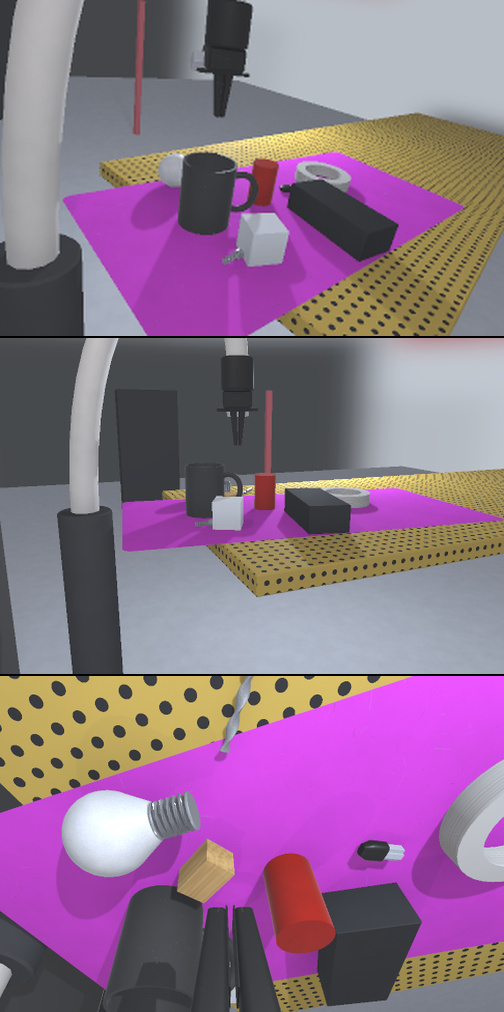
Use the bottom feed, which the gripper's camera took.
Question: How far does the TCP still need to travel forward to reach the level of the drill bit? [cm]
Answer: approx. 11.1 centimeters

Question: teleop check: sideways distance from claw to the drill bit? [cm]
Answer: right: 1.1 centimeters

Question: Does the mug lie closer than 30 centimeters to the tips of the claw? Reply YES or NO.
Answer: YES

